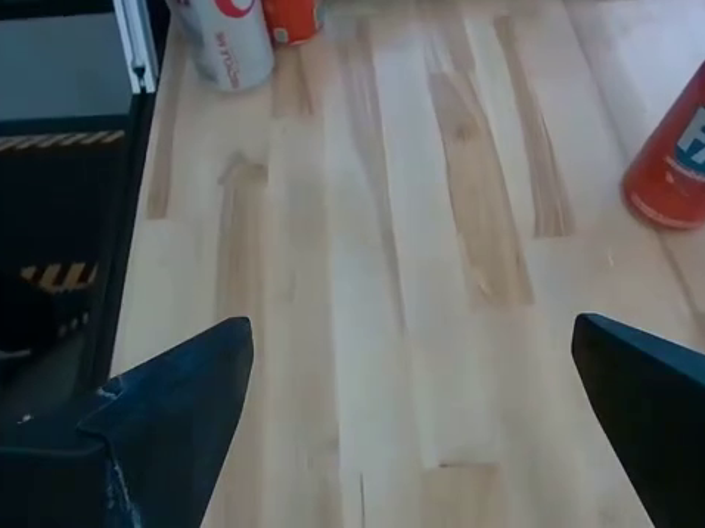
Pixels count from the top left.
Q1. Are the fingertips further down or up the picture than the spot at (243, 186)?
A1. In the picture, the fingertips appear further down.

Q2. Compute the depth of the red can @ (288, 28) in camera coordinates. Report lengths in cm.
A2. Somewhere near 41.3 cm.

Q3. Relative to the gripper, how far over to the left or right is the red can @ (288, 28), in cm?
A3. Should be 8.9 cm to the left.

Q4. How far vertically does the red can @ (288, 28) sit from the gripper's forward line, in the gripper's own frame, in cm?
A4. Just 9.9 cm up.

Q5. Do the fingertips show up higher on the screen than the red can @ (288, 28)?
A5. No.

